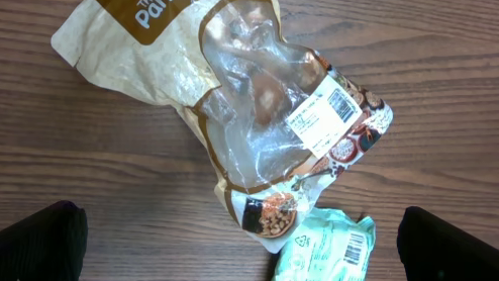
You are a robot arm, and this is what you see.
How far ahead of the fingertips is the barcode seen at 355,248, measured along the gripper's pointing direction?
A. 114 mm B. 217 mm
A
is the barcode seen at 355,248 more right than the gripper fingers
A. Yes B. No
A
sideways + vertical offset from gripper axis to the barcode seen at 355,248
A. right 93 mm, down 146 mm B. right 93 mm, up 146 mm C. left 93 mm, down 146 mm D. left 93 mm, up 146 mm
A
